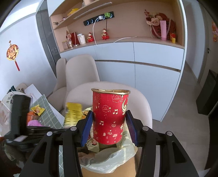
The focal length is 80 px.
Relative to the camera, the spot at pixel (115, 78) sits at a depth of 91 cm.
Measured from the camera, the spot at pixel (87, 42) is 105 cm away.
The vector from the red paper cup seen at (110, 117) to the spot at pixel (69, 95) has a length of 28 cm.
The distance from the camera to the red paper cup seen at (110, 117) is 10 cm.
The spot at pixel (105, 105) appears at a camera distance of 10 cm.
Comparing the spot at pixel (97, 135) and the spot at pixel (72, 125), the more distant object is the spot at pixel (72, 125).
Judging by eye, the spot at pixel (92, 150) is 21 cm from the camera.
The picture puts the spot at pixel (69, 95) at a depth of 33 cm.
